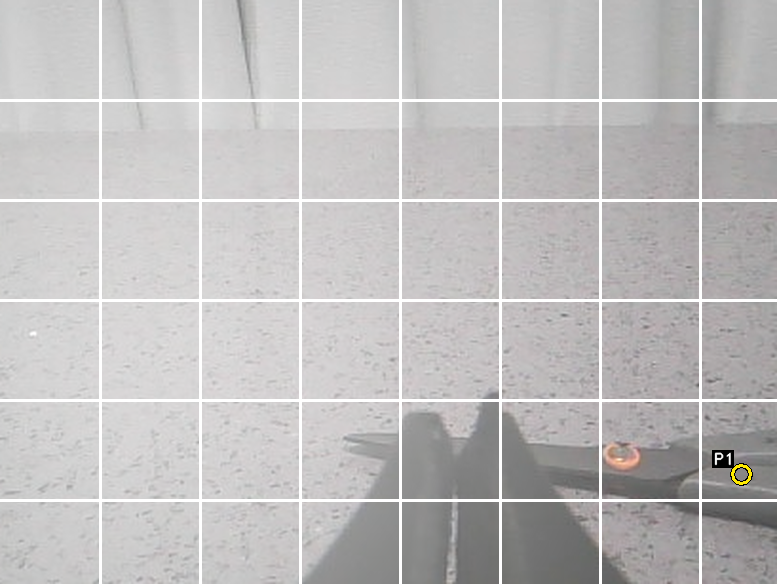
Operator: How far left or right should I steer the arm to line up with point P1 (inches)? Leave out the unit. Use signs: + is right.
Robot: +3.1
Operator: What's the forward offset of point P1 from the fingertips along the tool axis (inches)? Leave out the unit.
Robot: 4.6
